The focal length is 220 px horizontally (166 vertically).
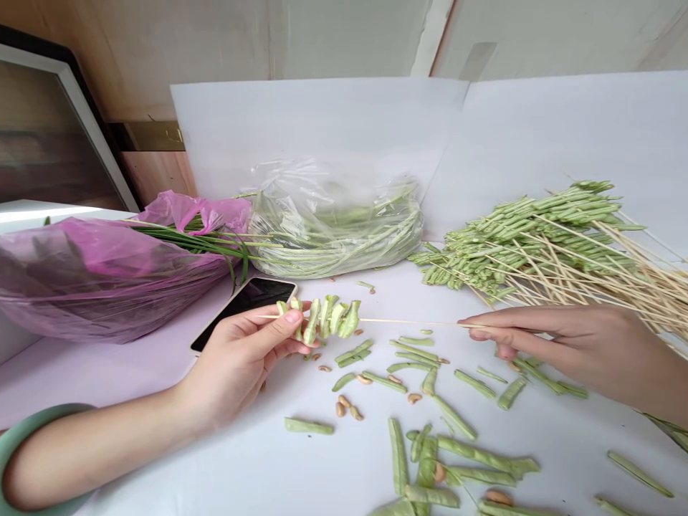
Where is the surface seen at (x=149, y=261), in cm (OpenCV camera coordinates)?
(-16.6, 0.4, 15.9)

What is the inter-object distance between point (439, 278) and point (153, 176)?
0.687 metres

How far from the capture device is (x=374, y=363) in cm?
24.6

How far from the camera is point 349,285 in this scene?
1.207 feet

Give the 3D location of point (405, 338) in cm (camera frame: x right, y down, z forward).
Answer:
(6.6, 12.3, 28.1)

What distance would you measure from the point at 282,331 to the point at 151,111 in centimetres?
63.7

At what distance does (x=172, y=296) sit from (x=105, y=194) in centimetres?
49.8

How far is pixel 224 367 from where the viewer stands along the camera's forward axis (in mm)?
136

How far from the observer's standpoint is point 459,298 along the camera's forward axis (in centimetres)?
37.3

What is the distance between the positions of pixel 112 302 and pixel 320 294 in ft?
0.821

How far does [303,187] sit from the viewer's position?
33.2 cm

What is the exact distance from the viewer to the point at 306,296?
334mm

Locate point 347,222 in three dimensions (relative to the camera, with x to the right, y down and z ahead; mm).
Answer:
(3, -92, 444)

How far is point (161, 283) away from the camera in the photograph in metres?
0.180

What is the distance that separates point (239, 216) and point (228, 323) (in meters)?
0.217

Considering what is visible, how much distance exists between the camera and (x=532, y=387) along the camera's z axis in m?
0.256

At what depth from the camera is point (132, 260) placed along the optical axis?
0.147 metres
